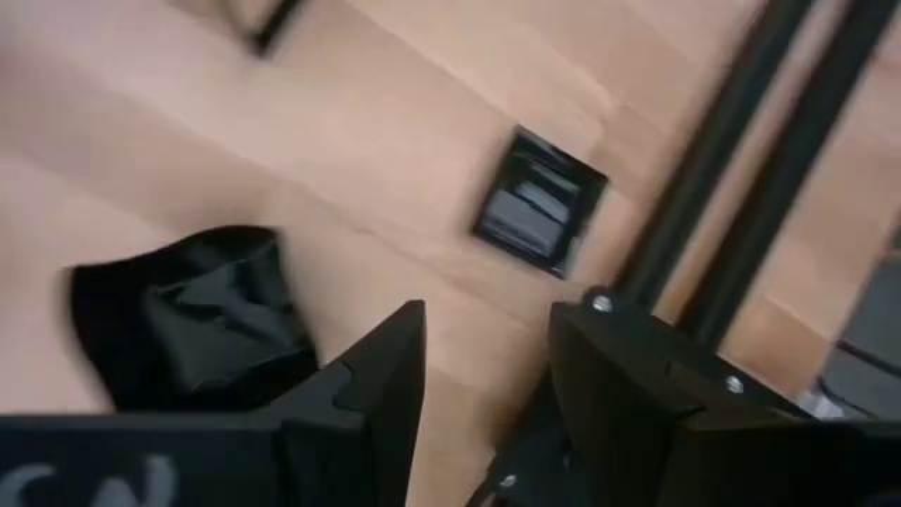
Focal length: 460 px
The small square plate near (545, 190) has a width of 2.4 in.
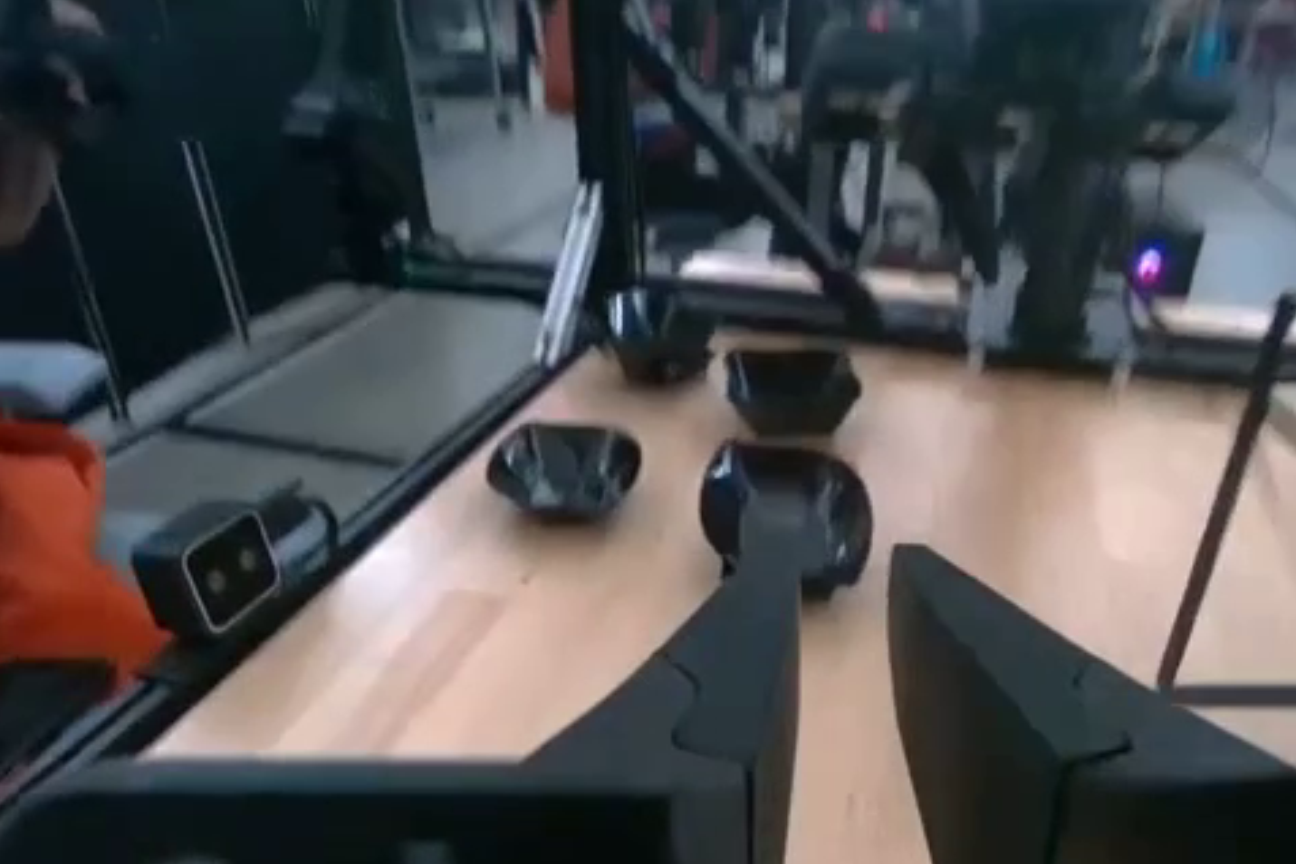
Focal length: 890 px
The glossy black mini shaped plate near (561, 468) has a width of 3.2 in.
